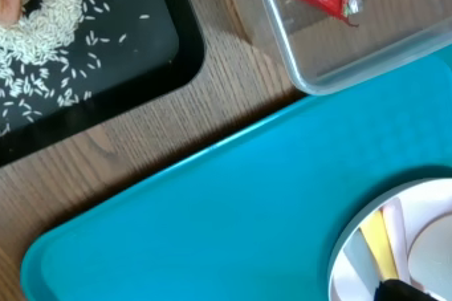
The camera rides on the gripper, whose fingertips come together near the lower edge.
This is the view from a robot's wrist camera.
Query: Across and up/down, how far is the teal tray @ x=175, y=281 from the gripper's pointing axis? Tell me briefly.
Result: Go 0.5 cm to the right and 20.8 cm down.
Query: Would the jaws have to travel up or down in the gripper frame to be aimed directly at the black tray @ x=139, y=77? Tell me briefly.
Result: Move down.
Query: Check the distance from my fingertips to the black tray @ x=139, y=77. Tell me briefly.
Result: It's 23.5 cm.
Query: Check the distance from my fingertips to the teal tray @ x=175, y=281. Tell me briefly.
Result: It's 30.3 cm.
